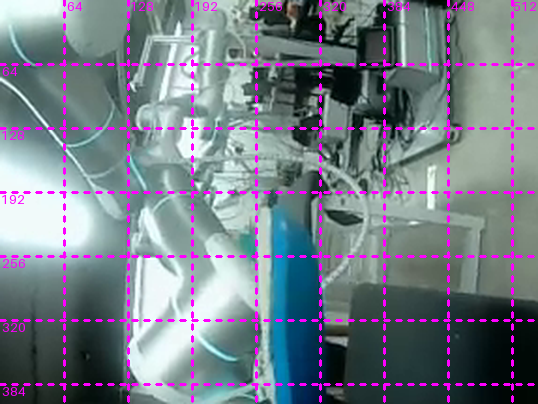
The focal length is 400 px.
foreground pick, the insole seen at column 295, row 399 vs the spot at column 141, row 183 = insole seen at column 295, row 399
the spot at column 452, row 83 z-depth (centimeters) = 167
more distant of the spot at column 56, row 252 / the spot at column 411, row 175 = spot at column 56, row 252
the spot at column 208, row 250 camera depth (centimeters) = 39
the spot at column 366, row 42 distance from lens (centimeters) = 177
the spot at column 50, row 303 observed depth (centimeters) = 308
